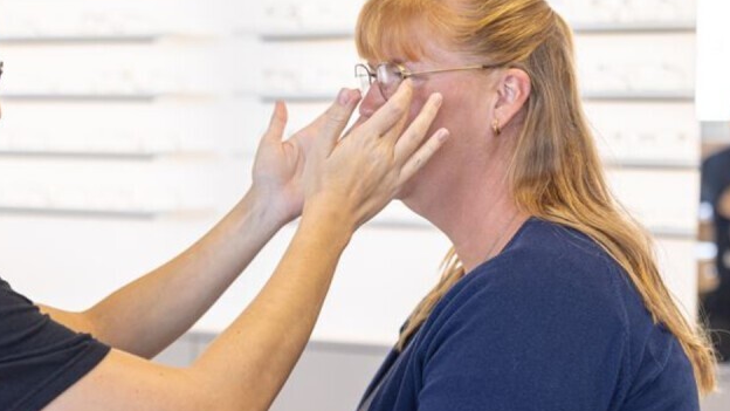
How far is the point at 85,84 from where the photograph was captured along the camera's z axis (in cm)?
408

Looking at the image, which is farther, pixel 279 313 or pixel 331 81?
pixel 331 81

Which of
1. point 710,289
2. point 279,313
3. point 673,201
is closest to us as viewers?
point 279,313

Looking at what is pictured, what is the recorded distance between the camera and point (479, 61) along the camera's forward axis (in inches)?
77.2

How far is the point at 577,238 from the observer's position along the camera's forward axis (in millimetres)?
1801

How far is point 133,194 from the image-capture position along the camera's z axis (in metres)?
4.02

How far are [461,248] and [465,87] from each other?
0.69 feet

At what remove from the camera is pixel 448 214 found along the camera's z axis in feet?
6.58

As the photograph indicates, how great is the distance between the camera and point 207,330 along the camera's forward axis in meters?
3.89

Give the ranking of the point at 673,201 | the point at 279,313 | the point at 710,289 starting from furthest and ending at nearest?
the point at 710,289 → the point at 673,201 → the point at 279,313

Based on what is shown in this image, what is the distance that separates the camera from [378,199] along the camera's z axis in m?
1.89

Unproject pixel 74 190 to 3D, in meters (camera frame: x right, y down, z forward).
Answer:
(-0.78, -0.04, 4.11)

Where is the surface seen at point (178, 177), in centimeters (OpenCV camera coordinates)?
(-49, -7, 400)

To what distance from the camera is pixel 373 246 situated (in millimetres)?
3829

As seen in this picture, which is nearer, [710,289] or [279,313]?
[279,313]

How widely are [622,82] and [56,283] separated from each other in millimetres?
1605

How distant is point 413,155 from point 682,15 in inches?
71.9

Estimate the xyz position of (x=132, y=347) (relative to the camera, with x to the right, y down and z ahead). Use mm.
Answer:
(-350, 213, 2305)

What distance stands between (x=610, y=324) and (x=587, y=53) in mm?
2051

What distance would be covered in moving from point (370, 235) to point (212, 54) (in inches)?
24.9

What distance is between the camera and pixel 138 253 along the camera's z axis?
13.3 feet

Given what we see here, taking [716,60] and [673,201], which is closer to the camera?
[673,201]

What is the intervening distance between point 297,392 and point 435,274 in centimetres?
44
